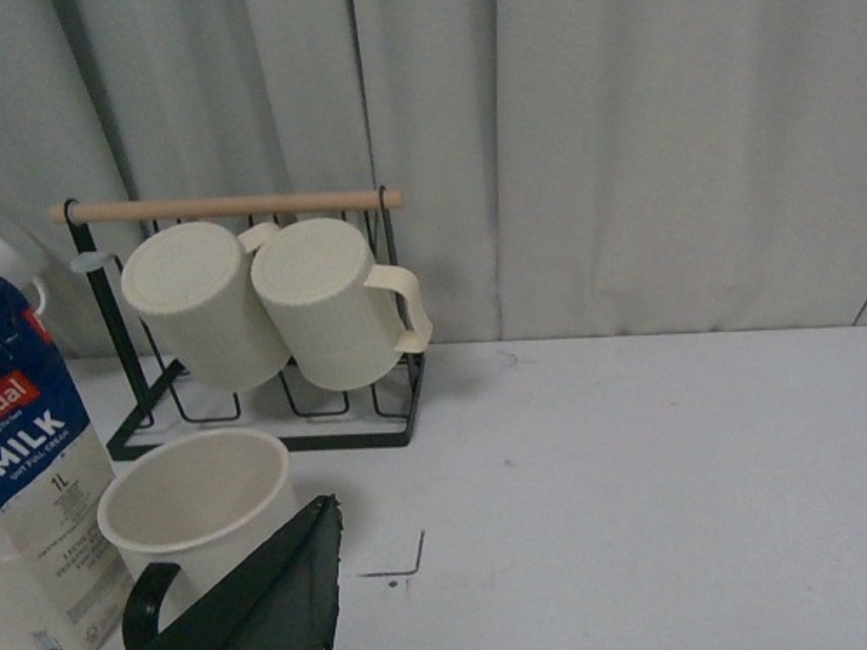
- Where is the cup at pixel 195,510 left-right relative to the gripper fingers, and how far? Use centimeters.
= 21.5 left
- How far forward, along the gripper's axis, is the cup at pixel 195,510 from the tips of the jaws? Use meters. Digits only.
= 0.231
